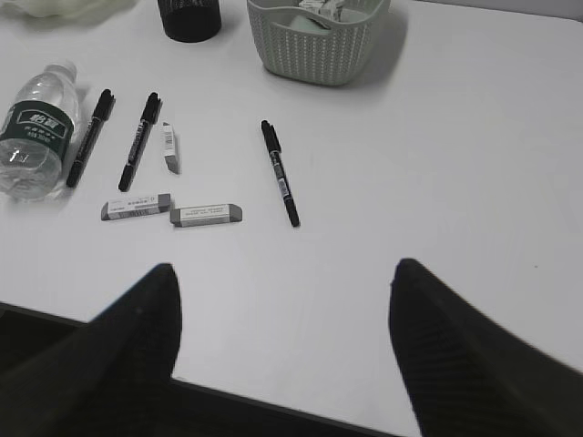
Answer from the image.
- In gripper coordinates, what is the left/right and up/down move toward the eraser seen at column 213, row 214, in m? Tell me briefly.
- Go 0.063 meters left and 0.105 meters down.
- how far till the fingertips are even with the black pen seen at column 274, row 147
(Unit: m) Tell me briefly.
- About 0.341 meters along the axis.
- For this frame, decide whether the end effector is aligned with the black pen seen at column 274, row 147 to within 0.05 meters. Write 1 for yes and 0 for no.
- 0
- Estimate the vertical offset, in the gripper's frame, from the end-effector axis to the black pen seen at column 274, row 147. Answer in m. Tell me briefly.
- Go 0.067 meters down.
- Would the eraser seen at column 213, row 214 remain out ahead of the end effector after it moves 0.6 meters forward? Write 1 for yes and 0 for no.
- 0
